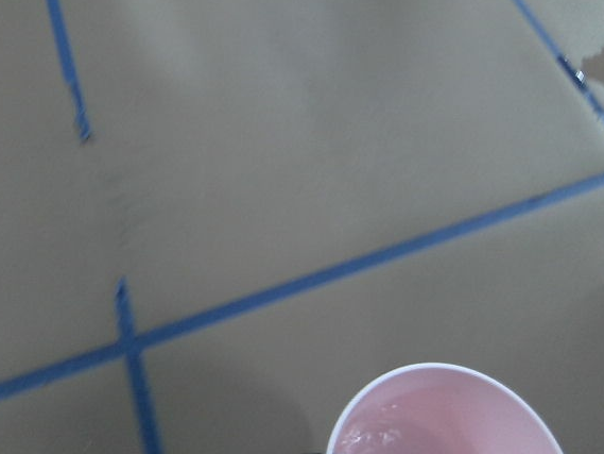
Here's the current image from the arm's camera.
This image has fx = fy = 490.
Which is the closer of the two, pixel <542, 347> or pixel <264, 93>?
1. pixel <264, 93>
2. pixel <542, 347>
2
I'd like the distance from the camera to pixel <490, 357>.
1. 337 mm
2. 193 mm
1
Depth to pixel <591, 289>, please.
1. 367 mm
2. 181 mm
1
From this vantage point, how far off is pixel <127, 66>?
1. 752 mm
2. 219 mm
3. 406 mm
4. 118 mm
3
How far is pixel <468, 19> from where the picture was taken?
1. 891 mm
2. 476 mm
2
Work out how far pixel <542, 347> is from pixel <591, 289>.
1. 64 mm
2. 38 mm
1
